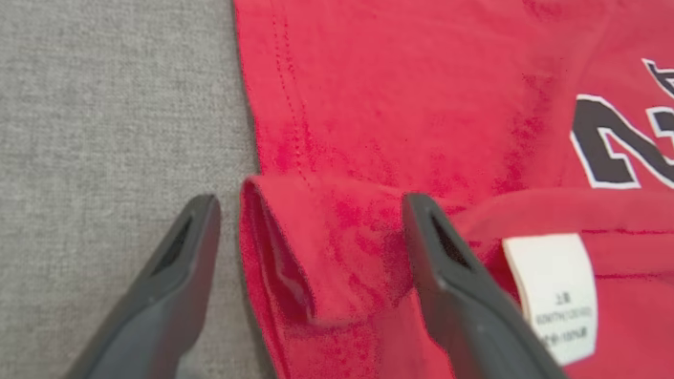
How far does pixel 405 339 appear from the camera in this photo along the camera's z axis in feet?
0.398

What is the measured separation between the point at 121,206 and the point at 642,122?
0.208 metres

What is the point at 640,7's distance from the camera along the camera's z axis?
242mm

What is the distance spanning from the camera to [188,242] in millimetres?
89

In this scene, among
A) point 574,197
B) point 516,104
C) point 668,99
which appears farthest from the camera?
point 668,99

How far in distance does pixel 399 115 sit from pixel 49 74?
0.331 ft

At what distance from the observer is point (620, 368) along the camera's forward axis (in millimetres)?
141

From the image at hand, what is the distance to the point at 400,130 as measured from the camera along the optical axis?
0.484ft

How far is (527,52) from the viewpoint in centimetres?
19.1

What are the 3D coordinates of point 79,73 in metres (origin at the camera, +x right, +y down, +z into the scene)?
(-0.069, -0.031, 0.121)

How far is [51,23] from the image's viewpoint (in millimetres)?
124

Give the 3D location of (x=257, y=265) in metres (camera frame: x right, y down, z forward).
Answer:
(-0.019, 0.018, 0.117)

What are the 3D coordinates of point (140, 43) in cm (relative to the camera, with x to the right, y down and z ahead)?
(-5.7, -4.2, 13.2)

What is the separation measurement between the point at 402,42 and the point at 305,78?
43 mm

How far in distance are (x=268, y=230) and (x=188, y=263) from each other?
0.036m

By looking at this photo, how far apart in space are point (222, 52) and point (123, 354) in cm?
9.8

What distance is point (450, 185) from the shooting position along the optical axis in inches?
5.74

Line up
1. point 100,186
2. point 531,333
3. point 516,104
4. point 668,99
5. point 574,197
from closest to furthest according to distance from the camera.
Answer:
1. point 531,333
2. point 100,186
3. point 574,197
4. point 516,104
5. point 668,99

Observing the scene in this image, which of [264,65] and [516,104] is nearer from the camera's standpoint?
[264,65]

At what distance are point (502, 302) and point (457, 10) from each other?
0.464 feet

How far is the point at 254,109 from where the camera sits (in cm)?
13.4

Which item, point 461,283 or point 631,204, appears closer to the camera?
point 461,283
